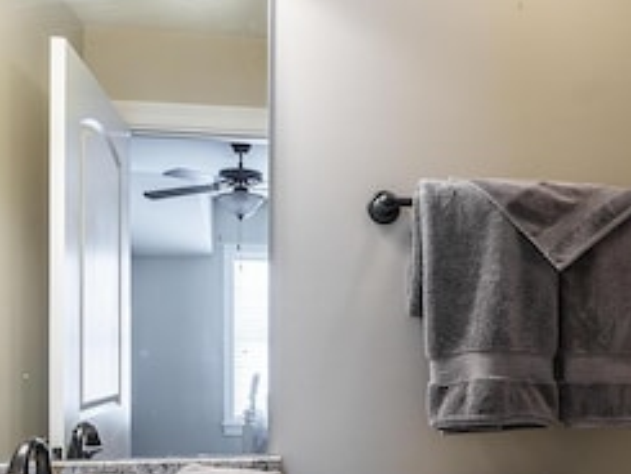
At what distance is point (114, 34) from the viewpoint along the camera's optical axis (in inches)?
63.4

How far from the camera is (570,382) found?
1266 mm

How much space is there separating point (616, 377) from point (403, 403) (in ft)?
1.43

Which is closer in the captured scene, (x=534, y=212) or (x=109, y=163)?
(x=534, y=212)

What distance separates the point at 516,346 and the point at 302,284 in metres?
0.45

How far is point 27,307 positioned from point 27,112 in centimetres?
37

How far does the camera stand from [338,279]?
1460mm

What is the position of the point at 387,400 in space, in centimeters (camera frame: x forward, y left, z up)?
(142, -15, -34)

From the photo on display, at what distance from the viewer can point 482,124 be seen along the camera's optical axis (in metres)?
1.50

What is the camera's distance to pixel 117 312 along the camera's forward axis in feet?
4.95

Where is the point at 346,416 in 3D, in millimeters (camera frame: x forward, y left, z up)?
(1416, -65, -364)

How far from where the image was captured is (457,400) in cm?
126

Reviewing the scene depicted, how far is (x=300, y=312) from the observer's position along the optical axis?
1.46 metres

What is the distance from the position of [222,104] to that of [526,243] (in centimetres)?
67

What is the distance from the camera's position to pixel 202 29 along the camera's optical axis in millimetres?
1583

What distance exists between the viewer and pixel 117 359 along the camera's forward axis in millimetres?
1495

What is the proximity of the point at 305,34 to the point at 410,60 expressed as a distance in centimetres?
21

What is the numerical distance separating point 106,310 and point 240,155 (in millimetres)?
402

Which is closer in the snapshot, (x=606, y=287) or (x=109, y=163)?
(x=606, y=287)

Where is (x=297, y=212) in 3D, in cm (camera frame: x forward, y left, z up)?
(149, 2, 4)
